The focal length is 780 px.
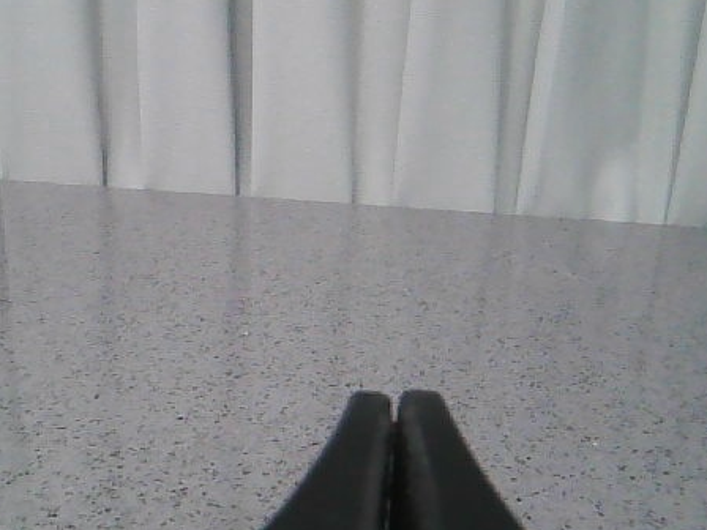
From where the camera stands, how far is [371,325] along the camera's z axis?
1.602 feet

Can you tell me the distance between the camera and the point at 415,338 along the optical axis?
1.554ft

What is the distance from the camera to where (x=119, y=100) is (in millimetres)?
753

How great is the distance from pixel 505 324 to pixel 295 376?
0.152 metres

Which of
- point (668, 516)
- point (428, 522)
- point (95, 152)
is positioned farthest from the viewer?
point (95, 152)

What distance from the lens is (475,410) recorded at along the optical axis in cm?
39.6

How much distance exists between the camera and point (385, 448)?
0.321ft

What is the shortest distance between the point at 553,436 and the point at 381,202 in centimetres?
41.2

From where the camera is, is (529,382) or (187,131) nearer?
(529,382)

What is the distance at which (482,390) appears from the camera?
41.7 cm

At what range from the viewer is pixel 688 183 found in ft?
2.400

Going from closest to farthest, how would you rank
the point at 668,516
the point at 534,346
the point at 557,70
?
the point at 668,516 → the point at 534,346 → the point at 557,70

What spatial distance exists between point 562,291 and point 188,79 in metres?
0.396

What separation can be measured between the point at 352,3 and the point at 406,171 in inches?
6.42

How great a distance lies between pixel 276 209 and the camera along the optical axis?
28.48 inches

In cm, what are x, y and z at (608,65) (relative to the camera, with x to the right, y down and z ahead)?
(23.4, -18.3, 71.0)

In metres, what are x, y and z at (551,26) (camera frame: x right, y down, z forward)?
(0.176, -0.213, 0.686)

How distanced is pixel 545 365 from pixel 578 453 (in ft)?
0.291

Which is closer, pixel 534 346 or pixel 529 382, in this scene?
pixel 529 382

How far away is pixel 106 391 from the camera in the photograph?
398 millimetres

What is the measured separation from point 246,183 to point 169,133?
87 millimetres

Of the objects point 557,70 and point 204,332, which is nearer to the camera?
point 204,332

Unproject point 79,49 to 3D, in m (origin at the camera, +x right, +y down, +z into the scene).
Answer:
(-0.258, -0.204, 0.733)
